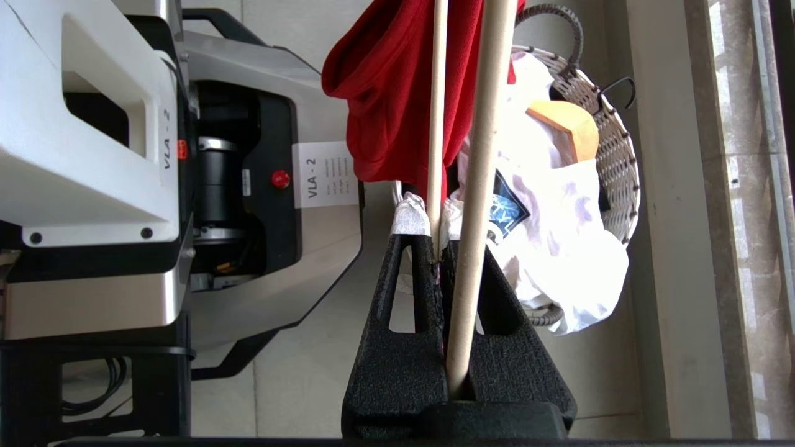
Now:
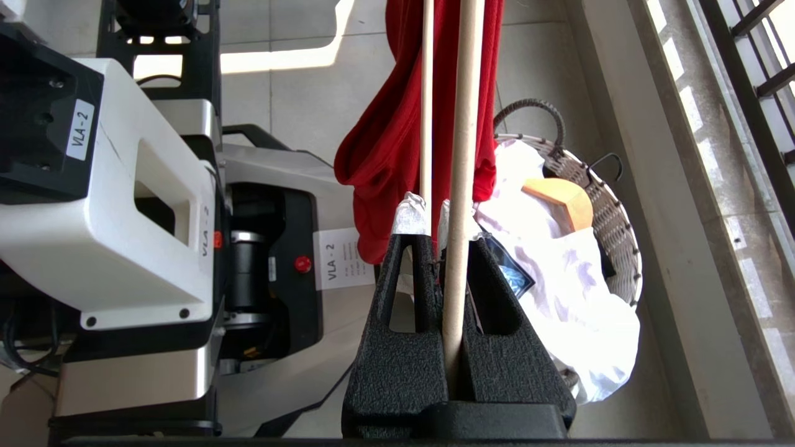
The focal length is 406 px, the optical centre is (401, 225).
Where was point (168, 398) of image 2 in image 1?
[135, 324]
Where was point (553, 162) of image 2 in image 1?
[562, 83]
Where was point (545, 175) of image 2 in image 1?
[552, 96]
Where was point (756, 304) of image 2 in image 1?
[738, 246]
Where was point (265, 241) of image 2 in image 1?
[238, 151]
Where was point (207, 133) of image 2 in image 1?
[163, 15]
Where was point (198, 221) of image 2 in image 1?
[157, 127]
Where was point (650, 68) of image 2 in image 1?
out of view
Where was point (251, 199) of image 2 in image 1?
[220, 101]
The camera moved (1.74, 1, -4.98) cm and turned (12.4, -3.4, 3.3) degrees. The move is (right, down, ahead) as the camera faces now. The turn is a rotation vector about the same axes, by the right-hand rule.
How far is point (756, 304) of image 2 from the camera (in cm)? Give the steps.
Same point in image 1: (738, 246)
Lens distortion: small
Without the rotation = (738, 246) rotated by (-12.4, 3.4, -3.3) degrees = (796, 318)
Shift in x = 796 - 756 = 40 px
Pixels from centre = 796 - 401 = 395 px
Depth = (focal length · move right - pixels from centre · move ahead) / shift = (406 · 1.74 - 395 · (-4.98)) / 40 = (706.44 - (-1967.1)) / 40 = 2673.54 / 40 = 66.8 cm
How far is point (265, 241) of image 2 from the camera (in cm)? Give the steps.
Same point in image 1: (238, 151)
Lens distortion: small
Without the rotation = (238, 151) rotated by (-12.4, 3.4, -3.3) degrees = (266, 249)
Shift in y = 249 - 241 = 8 px, too small to triangulate
Depth ≈ 76.6 cm
